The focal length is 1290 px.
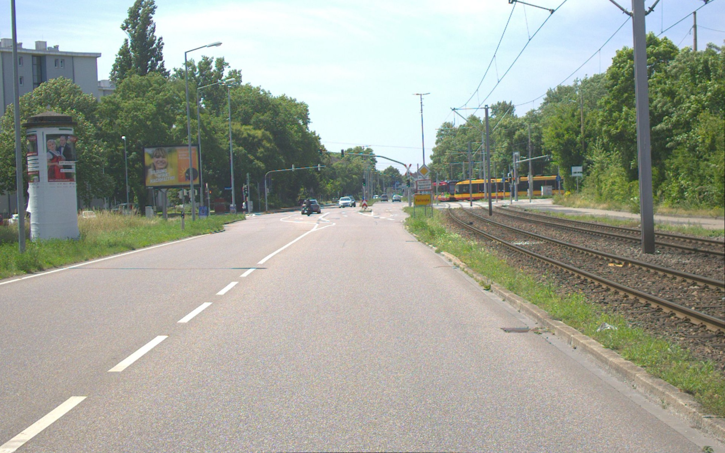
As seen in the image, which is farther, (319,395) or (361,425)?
(319,395)

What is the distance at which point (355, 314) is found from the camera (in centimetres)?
1686

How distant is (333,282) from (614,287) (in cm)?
503

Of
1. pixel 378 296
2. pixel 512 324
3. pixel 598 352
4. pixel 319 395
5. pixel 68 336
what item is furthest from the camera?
pixel 378 296

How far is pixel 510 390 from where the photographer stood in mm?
10358

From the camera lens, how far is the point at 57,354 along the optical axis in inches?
498

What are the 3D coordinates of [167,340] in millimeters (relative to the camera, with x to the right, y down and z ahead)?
(-2030, 1245, 13670)

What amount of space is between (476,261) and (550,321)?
40.7 ft

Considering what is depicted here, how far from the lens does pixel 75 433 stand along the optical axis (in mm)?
8351

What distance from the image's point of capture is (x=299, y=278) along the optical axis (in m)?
23.6

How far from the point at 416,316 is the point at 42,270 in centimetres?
1246

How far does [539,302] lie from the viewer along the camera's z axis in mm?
17368

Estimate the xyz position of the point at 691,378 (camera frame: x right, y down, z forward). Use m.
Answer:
(2.48, 1.17, 9.67)

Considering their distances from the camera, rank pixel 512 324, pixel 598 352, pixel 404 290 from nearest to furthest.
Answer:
pixel 598 352
pixel 512 324
pixel 404 290

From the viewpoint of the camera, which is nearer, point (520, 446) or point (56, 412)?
point (520, 446)

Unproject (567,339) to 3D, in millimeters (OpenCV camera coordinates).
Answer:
(2260, 1272, 14122)

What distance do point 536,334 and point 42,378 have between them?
5962 millimetres

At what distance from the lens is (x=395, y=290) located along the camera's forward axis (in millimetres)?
20868

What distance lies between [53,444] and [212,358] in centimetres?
437

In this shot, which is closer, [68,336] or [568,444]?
[568,444]

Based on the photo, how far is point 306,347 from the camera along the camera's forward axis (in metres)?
13.1

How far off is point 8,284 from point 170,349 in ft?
35.6

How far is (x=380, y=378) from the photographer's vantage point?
1101 cm
